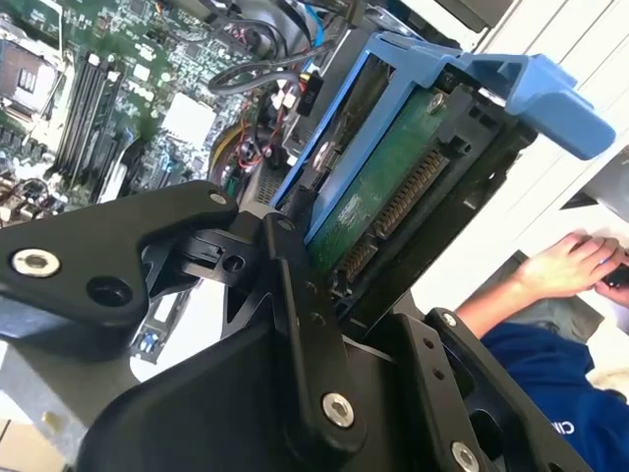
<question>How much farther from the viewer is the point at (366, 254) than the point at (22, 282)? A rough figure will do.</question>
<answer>45 mm</answer>
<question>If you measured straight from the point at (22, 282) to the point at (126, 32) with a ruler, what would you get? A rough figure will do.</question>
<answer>398 mm</answer>
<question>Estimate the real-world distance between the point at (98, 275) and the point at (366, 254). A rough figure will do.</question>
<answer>64 mm</answer>
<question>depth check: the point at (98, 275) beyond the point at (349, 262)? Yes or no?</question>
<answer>no</answer>
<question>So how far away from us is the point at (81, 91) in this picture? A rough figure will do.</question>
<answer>390 mm</answer>
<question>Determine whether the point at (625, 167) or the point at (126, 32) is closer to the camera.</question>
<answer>the point at (126, 32)</answer>
